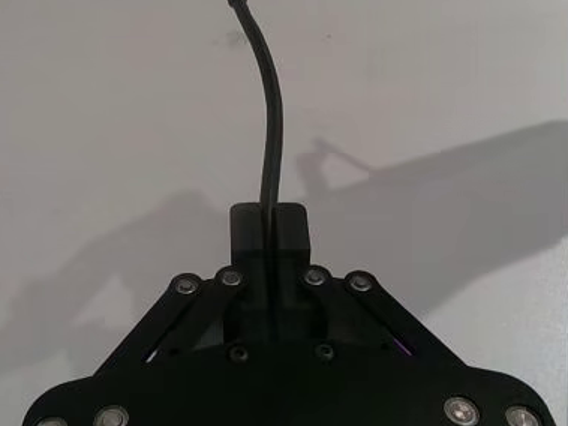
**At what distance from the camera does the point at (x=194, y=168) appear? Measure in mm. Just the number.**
351

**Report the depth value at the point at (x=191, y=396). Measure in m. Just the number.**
0.114

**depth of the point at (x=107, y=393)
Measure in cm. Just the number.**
11.4

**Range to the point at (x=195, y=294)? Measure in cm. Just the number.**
15.4

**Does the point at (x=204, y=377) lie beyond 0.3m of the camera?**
no

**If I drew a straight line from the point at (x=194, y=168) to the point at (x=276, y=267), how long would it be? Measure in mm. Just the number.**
198

